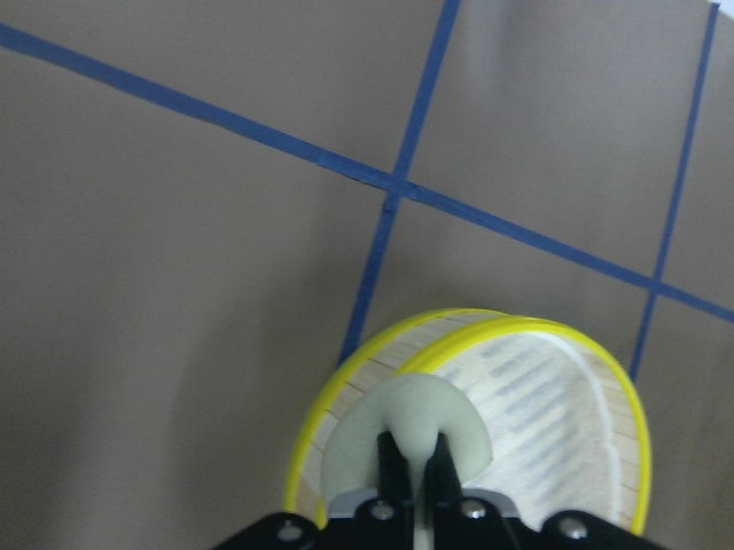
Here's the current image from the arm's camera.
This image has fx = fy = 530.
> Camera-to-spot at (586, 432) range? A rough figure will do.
14 in
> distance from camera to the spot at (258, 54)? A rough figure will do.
11 in
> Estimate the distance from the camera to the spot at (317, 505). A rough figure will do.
10 in
